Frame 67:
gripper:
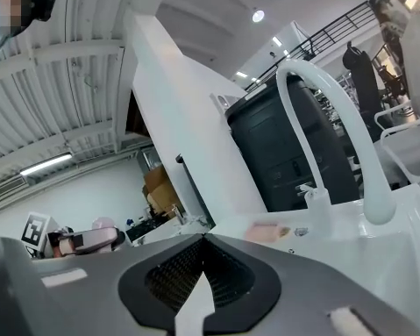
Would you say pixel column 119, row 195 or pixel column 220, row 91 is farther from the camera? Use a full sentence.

Out of pixel column 119, row 195 and pixel column 220, row 91, the one further from the camera is pixel column 119, row 195.

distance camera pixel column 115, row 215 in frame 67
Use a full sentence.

The camera sees pixel column 115, row 215 in frame 67 at a depth of 2.9 m.

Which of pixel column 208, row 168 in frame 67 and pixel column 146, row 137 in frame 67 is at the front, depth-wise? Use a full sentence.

Comparing how far pixel column 208, row 168 in frame 67 and pixel column 146, row 137 in frame 67 are from the camera, the nearer is pixel column 208, row 168 in frame 67.

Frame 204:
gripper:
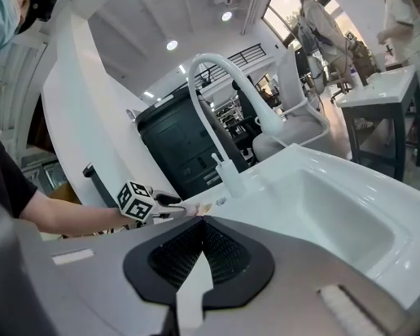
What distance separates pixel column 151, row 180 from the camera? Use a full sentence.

From the lens, pixel column 151, row 180 is about 0.6 m away.

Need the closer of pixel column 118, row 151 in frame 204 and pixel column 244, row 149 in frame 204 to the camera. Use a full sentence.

From the camera's viewpoint, the closer of pixel column 118, row 151 in frame 204 and pixel column 244, row 149 in frame 204 is pixel column 118, row 151 in frame 204.

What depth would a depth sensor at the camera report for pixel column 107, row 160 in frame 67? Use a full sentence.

Seen from the camera, pixel column 107, row 160 in frame 67 lies at a depth of 3.0 m.

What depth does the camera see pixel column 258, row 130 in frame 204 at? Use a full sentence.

From the lens, pixel column 258, row 130 in frame 204 is about 1.1 m away.

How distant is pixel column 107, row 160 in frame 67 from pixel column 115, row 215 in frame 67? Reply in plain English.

Straight-line distance, pixel column 115, row 215 in frame 67 to pixel column 107, row 160 in frame 67: 1.5 m.

